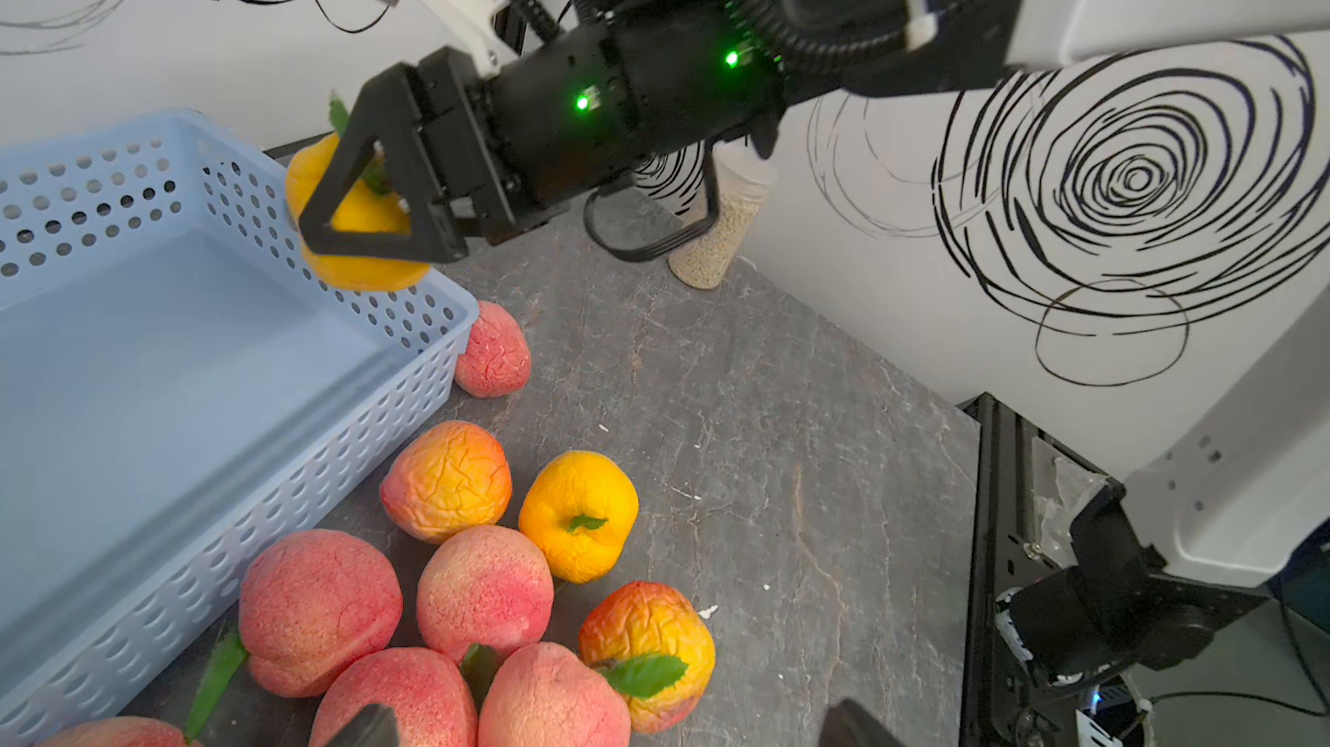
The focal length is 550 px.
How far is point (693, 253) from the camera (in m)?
0.577
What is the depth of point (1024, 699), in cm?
40.2
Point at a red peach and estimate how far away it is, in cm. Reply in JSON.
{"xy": [320, 590], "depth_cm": 24.1}
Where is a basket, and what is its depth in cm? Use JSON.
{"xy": [112, 400], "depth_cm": 32.3}
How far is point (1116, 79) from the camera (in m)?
0.479
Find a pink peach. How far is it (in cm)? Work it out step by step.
Location: (483, 595)
Edge pixels: (417, 597), (552, 588)
Span in the image = √((552 − 417)² + (597 − 588)²) = 135 px
Physical span ≈ 6.6 cm
Depth = focal length × physical span ÷ span in the image = 550 × 6.6 ÷ 135 = 26.9 cm
